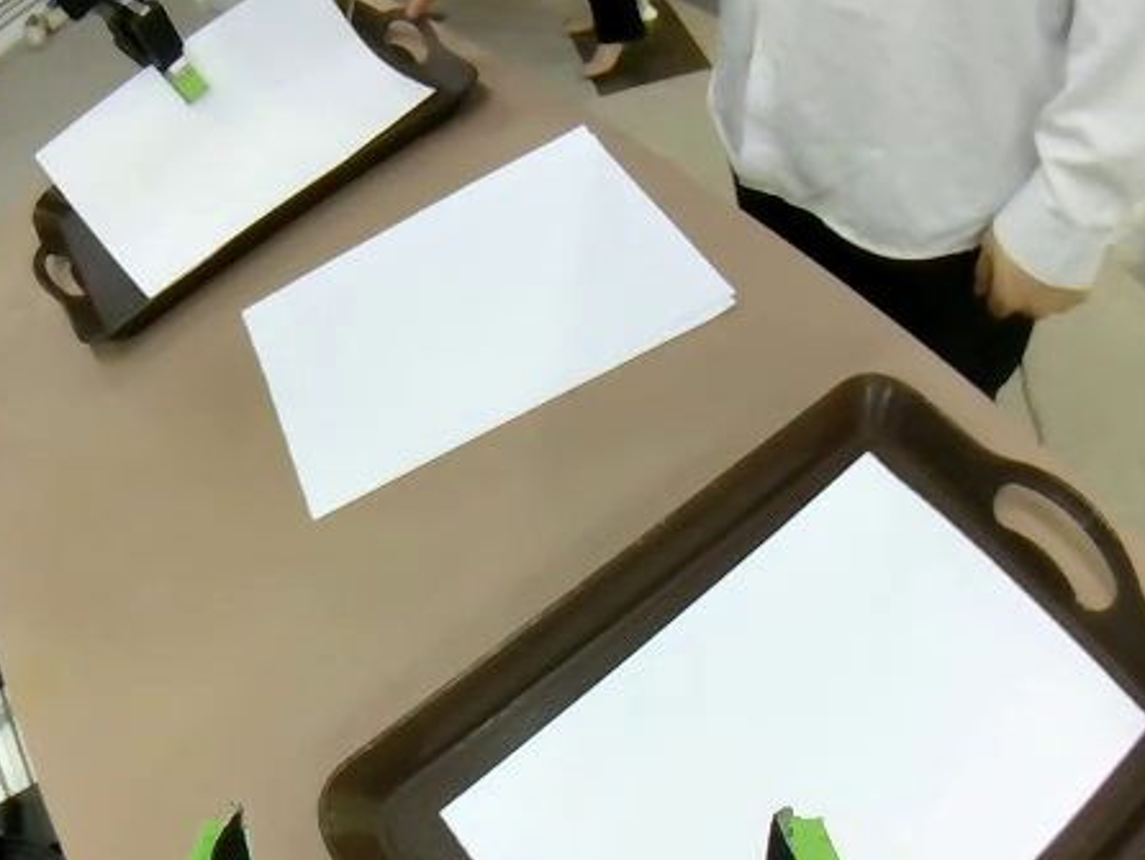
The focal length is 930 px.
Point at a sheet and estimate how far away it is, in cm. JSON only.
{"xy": [542, 275], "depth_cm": 60.5}
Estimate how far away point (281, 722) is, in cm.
51.2
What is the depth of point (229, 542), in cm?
57.8
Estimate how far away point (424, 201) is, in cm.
67.2
